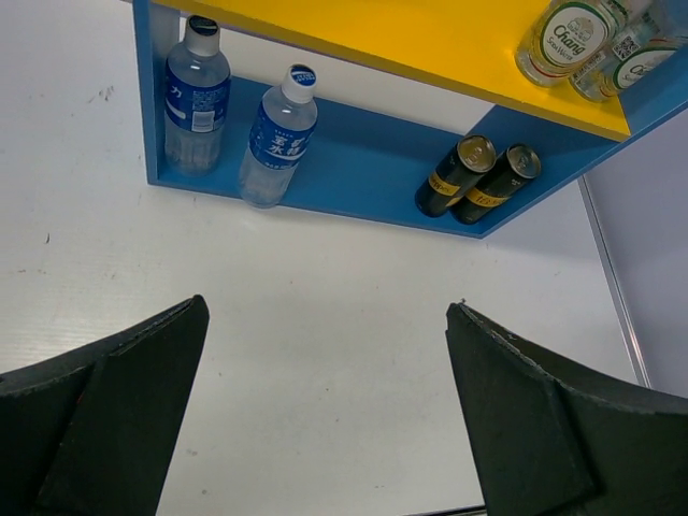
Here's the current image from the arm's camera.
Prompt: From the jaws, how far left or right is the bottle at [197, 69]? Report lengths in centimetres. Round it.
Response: 13 left

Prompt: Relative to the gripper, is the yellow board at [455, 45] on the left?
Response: no

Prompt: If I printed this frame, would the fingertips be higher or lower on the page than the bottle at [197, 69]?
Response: lower

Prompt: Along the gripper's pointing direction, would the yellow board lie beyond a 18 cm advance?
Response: yes

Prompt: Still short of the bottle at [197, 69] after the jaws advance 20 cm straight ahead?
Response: yes

